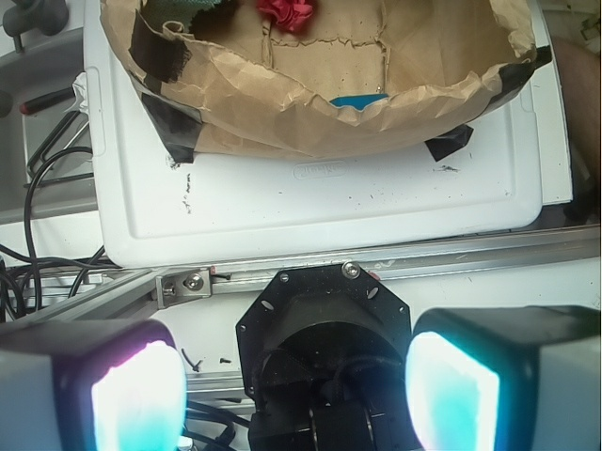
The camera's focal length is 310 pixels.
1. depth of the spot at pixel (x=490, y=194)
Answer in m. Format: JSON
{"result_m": 0.29}
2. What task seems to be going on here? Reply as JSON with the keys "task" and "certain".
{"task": "possibly putting items into or taking items out of an open paper bag", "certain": false}
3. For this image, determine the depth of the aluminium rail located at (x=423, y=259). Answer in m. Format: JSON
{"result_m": 0.29}
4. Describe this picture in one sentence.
Two gripper fingers with glowing tips point towards a white plastic surface, on which an open brown paper bag patched with black tape holds a few coloured items, with metal rails and a black mount below and cables to the left.
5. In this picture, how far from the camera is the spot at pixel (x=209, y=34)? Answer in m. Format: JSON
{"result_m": 0.29}
